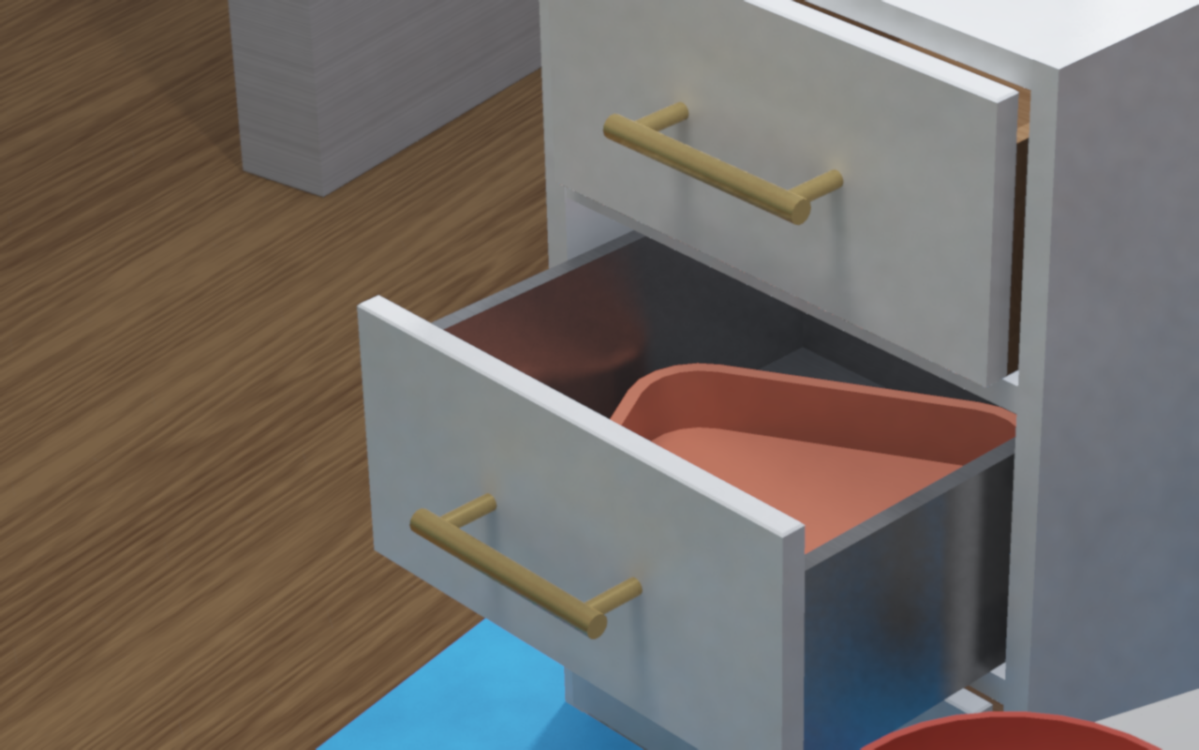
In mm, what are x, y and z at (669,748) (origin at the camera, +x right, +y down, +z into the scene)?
(33, 174, 1560)

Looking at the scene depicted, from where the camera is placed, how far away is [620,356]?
59.94 inches

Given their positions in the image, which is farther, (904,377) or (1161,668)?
(904,377)

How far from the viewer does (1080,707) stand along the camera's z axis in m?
1.402

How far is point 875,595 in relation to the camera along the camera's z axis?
1.307 m

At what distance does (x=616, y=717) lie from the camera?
1.583 metres

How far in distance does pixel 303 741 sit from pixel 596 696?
1132 mm

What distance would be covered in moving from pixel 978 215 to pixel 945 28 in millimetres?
72

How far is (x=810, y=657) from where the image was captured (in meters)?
1.292

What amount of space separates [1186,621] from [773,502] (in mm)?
189

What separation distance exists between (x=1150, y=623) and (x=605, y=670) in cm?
23.6

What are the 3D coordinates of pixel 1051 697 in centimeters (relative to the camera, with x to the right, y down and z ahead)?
(18.7, 13.3, 138.4)

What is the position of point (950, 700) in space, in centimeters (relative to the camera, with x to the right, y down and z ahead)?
(14.6, 13.5, 139.2)

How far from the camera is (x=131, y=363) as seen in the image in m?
3.218

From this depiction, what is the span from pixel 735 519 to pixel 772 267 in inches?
5.85

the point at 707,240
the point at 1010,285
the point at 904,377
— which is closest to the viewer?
the point at 1010,285

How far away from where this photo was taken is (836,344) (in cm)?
159.4

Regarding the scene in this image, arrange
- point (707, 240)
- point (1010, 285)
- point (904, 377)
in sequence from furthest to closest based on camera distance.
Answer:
point (904, 377), point (707, 240), point (1010, 285)

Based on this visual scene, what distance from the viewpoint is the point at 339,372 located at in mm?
3193

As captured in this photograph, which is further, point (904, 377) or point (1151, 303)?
point (904, 377)

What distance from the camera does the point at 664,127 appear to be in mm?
1372

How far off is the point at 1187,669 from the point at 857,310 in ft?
0.792

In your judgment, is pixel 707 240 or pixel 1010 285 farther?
pixel 707 240
